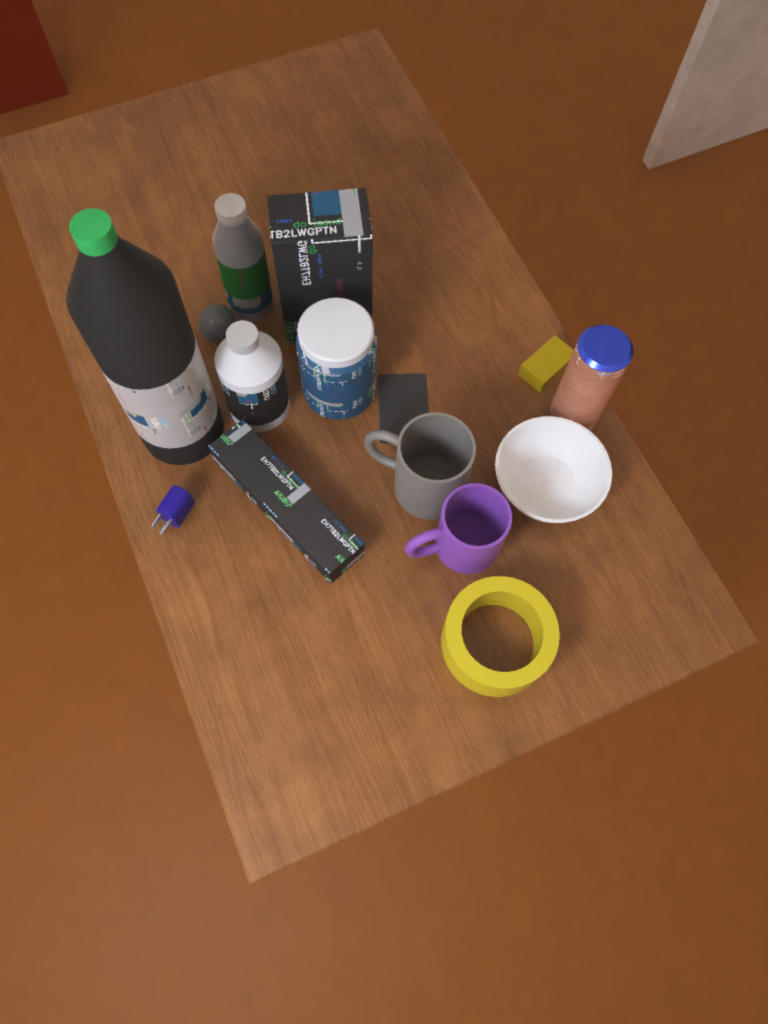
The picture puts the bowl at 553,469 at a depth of 33in.
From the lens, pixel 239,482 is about 32in away.
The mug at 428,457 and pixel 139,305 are 14in apart.
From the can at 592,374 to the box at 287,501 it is 13in.
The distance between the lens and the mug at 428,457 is 34in.
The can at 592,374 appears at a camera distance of 30in.
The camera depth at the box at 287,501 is 31in.
